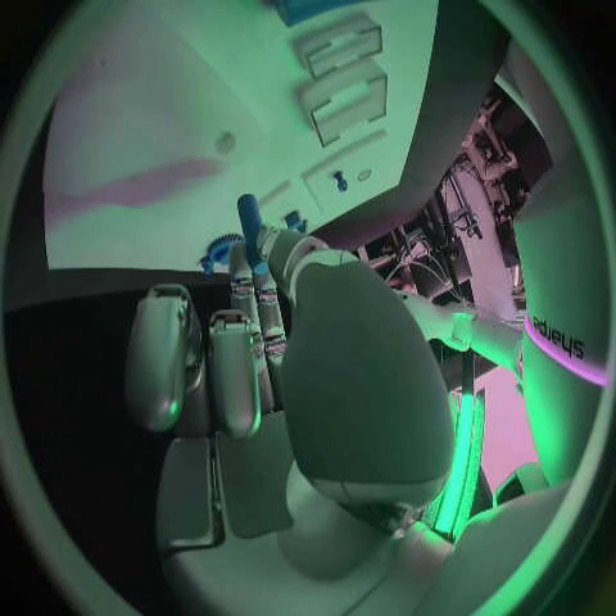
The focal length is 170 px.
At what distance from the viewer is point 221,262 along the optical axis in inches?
10.14

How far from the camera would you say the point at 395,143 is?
0.584ft

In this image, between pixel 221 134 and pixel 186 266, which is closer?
pixel 221 134

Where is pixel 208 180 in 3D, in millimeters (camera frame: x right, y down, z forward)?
(-88, -94, 131)

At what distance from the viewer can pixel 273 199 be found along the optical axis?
0.208 m

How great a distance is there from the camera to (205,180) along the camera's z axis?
12.9 centimetres

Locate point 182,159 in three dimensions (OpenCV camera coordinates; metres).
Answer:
(-0.093, -0.091, 0.096)

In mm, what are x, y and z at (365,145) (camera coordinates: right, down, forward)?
(73, -155, 166)

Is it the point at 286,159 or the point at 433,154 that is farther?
the point at 433,154

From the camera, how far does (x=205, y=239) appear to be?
8.45 inches

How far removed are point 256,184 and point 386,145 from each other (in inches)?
6.97

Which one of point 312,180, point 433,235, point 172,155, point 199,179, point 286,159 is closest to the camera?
point 172,155

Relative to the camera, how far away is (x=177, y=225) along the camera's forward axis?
161 millimetres

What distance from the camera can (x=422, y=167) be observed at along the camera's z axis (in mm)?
254

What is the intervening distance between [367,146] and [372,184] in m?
0.100

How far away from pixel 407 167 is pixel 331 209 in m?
0.159

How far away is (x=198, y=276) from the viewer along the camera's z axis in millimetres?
309

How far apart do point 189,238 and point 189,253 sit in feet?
0.114

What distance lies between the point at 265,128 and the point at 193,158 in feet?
0.202

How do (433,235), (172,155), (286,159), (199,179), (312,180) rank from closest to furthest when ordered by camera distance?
(172,155) < (199,179) < (286,159) < (312,180) < (433,235)

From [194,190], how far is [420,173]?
401mm

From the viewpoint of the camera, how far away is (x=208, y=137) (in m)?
0.094
